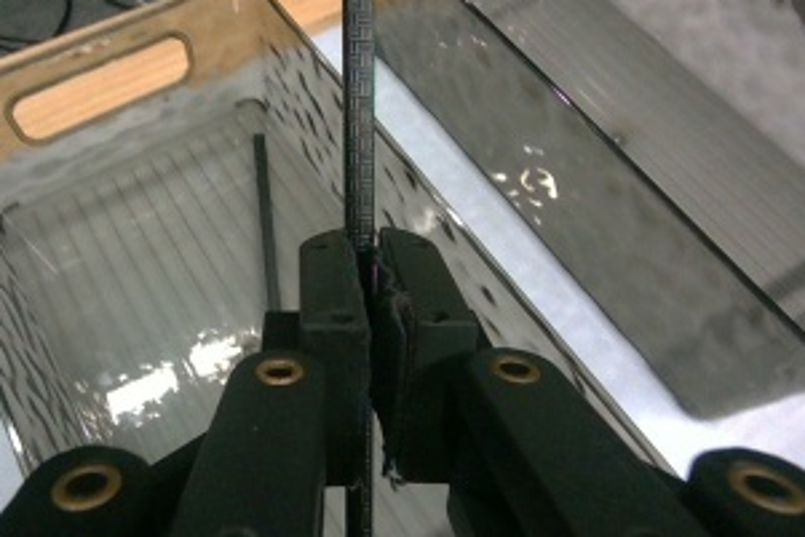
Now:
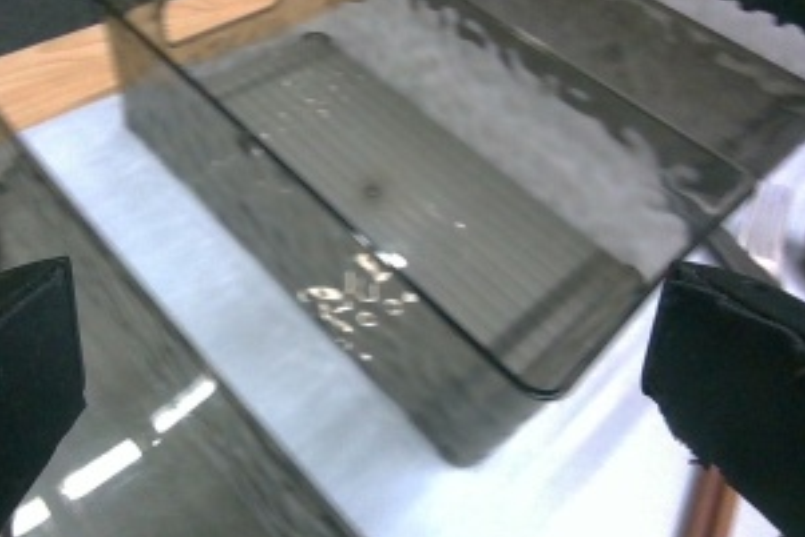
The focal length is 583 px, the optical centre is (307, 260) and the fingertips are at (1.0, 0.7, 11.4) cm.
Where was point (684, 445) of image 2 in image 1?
out of view
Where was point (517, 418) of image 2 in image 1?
[802, 388]
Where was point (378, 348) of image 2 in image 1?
[634, 298]
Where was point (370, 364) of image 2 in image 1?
[616, 311]
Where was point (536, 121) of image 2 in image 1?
out of view
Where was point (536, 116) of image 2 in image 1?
out of view
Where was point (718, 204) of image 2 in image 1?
out of view
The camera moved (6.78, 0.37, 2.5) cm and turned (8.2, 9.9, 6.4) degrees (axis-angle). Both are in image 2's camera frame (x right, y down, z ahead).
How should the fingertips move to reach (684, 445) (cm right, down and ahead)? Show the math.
Match in image 1: out of view, so can't triangulate
Depth ≈ 24.5 cm
Right of the camera ≈ 16.0 cm
Down from the camera ≈ 7.9 cm
From the fingertips = (right, down, depth) - fingertips = (16.0, 7.9, 24.5) - (1.0, 0.7, 11.4) = (15.0, 7.2, 13.1) cm
Between the fingers? no
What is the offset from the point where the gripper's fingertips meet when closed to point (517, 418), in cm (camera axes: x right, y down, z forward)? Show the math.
Match in image 1: (802, 388)
Lens distortion: small
Without the rotation = (802, 388) rotated by (-8.2, -9.9, -6.4) degrees = (676, 411)
Shift in x = 676 - 517 = 159 px
Pixels from centre = 676 - 307 = 369 px
Depth = (focal length × move right - pixels from centre × move ahead) / shift = (583 × 6.78 - 369 × 2.5) / 159 = (3952.74 - 922.5) / 159 = 3030.24 / 159 = 19.1 cm
Right of the camera = (x - centre x) × depth / focal length = (517 - 307) × 19.1 / 583 = 6.9 cm
Down from the camera = (y - centre y) × depth / focal length = (418 - 260) × 19.1 / 583 = 5.2 cm
From the fingertips = (right, down, depth) - fingertips = (6.9, 5.2, 19.1) - (1.0, 0.7, 11.4) = (5.9, 4.5, 7.7) cm
Between the fingers? no
